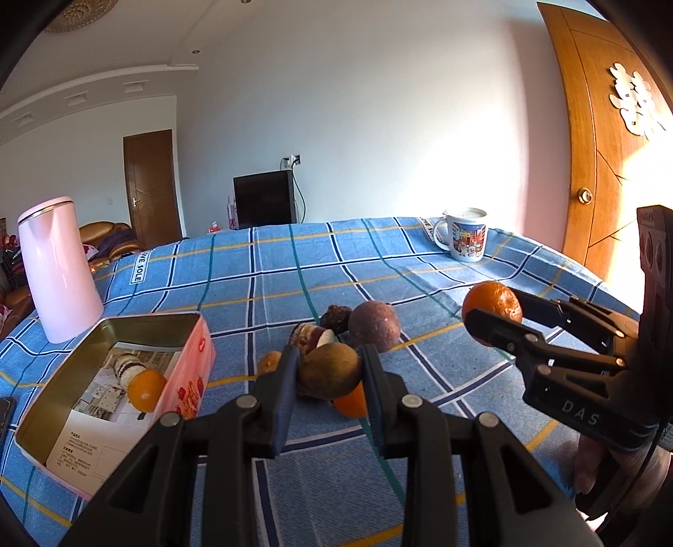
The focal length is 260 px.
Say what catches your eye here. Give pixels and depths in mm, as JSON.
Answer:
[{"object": "round brownish-green fruit", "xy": [330, 370], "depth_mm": 104}, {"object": "open pink rectangular metal tin", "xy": [192, 358], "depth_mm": 182}, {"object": "small orange", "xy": [146, 390], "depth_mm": 151}]

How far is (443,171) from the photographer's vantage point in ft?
3.53

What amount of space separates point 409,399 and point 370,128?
4.902ft

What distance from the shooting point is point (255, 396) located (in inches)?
3.26

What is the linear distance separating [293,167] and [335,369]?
1.87m

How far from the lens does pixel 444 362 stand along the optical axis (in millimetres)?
217

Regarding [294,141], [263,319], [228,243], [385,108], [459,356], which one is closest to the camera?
[459,356]

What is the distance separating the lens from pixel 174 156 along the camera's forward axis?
3.34 metres

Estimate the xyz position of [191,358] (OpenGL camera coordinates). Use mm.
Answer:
(-111, -57, -180)

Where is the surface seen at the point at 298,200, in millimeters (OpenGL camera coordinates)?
(-220, 636, -1778)

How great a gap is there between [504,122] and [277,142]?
1.59 metres

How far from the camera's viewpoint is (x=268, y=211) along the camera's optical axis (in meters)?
1.81

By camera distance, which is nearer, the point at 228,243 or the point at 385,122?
the point at 228,243

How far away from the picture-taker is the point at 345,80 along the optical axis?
1180 millimetres

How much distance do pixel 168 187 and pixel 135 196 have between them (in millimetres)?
618

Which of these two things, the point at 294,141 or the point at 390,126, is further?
the point at 294,141

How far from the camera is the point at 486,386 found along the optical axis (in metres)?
0.18

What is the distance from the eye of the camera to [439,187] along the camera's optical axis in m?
1.12
